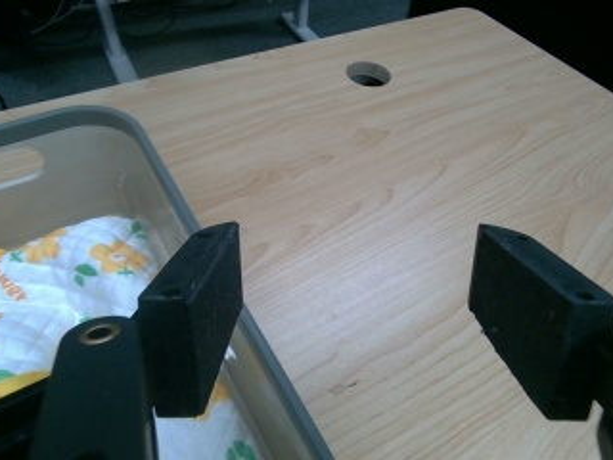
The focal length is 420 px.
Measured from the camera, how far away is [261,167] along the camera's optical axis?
1.150 ft

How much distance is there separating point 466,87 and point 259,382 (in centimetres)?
40.6

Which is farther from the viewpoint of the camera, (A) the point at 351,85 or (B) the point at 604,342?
(A) the point at 351,85

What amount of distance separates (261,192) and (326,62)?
0.208 m

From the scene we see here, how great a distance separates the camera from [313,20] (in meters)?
1.833

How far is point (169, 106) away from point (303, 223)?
181 mm

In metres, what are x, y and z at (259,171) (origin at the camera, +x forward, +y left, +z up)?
(0.348, 0.039, 0.049)

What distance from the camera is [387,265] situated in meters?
0.301

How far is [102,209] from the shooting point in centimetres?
28.8

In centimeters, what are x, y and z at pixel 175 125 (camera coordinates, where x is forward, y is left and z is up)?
(37.4, 11.7, 9.3)

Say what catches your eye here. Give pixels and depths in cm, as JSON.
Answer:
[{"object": "grey bin", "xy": [173, 198], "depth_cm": 20.9}, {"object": "cloth", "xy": [29, 288], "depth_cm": 22.9}]

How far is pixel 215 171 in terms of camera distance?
0.344 meters

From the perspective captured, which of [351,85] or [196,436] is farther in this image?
[351,85]

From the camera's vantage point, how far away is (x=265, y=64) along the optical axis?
44.6 centimetres

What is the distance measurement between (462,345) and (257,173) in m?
0.204

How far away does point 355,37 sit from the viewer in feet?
1.634

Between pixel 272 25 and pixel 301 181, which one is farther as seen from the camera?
pixel 272 25

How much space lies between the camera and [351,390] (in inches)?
9.63
